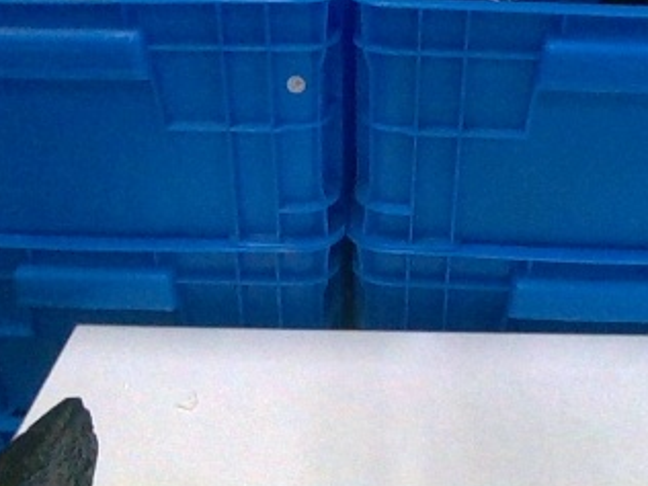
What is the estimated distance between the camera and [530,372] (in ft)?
1.625

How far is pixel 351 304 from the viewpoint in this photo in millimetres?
581

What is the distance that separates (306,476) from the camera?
431 mm

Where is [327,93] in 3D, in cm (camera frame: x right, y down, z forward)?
(0.2, -8.7, 48.3)

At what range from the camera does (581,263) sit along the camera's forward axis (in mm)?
518

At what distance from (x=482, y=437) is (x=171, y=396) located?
179 mm

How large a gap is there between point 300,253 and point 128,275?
0.109 meters

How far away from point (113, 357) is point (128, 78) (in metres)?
0.171

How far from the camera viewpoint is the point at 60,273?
536 mm

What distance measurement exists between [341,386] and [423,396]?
0.160 ft

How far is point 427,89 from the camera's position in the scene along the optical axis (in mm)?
469

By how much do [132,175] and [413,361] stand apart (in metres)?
0.204

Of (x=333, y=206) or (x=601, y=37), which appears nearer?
(x=601, y=37)

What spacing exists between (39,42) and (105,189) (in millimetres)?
98

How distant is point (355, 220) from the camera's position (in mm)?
533

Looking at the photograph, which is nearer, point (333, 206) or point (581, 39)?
point (581, 39)

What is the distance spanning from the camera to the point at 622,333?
536mm

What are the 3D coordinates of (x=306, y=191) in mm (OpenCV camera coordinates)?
(-10, -31, 507)

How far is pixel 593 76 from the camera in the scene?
440mm

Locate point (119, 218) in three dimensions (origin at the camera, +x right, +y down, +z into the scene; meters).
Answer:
(-0.126, -0.015, 0.522)
